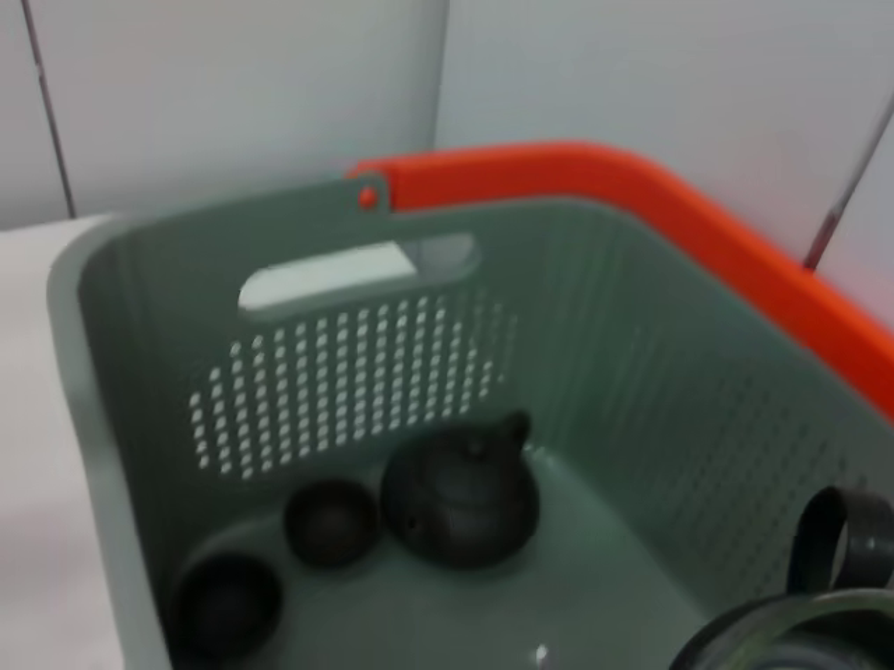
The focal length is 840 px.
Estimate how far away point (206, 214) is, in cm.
31.1
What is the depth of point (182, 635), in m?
0.366
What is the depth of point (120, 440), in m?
0.323
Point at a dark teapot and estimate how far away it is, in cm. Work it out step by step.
Position in the image: (461, 494)
Edges: (384, 518), (534, 481)
Apparent size = sqrt((534 - 384)^2 + (518 - 481)^2) = 154 px
True size: about 7.7 cm
Distance from the camera = focal length * true size / apparent size = 840 * 7.7 / 154 = 42.0 cm
